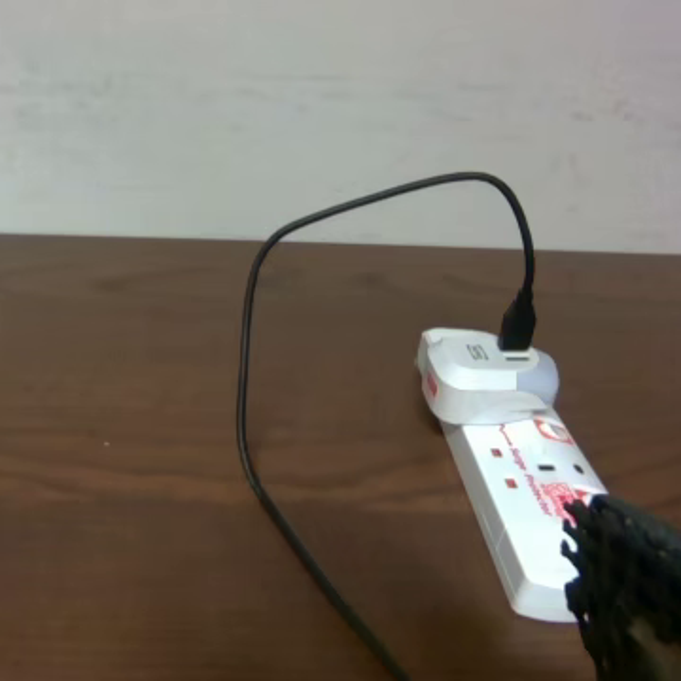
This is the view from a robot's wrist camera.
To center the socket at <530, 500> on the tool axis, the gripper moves 5 inches to the right and 5 inches down.
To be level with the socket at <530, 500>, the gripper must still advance 7 inches.
